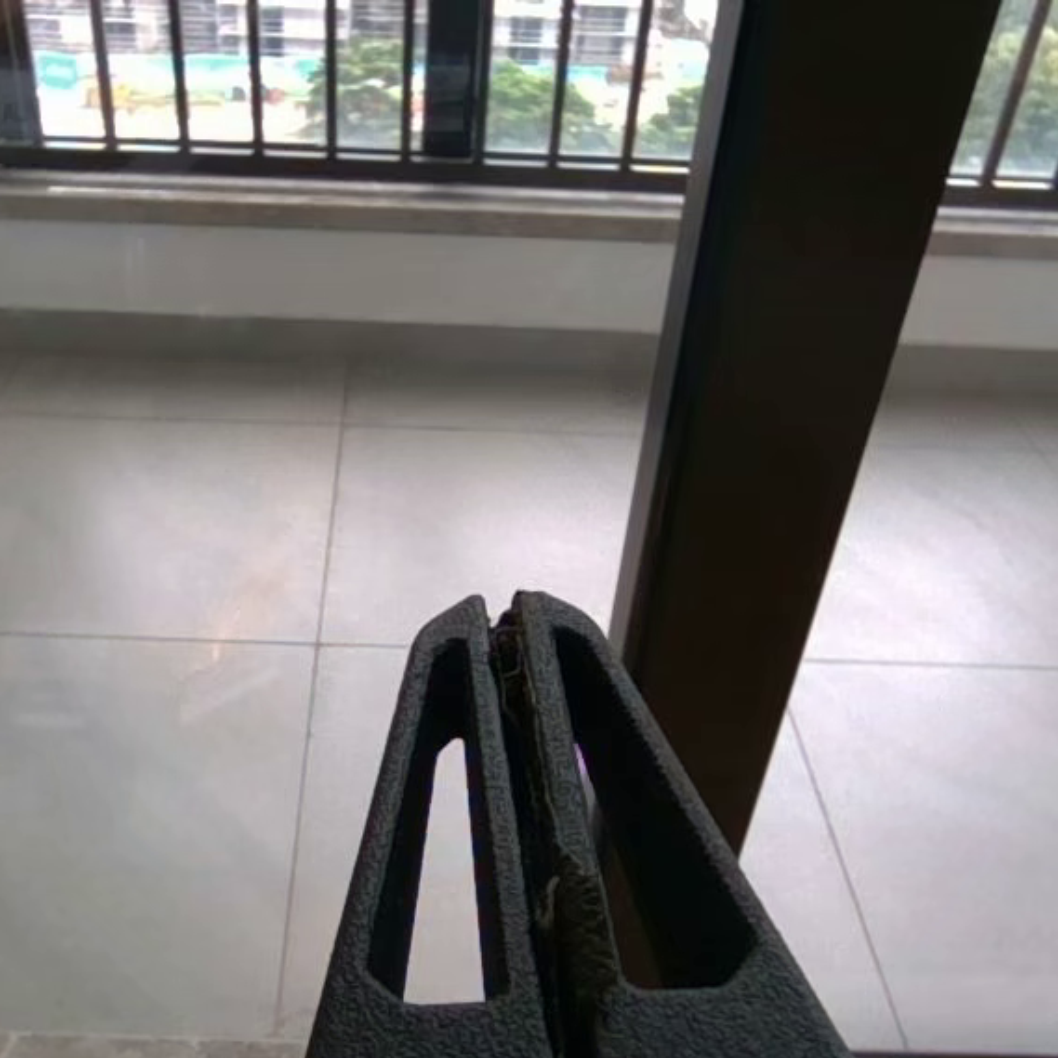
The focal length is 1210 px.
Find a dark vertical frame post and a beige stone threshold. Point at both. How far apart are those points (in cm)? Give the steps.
Dark vertical frame post: pixel (813, 201), depth ≈ 50.1 cm
Beige stone threshold: pixel (69, 198), depth ≈ 205.4 cm
Gap in the image plane ≈ 94.7 cm
Depth gap = 205.4 − 50.1 = 155.3 cm
Total distance = √(gap in the image plane² + depth gap²) = √(94.7² + 155.3²) = 181.9 cm
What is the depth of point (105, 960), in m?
1.215
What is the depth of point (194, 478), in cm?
186.9
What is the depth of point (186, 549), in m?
1.747
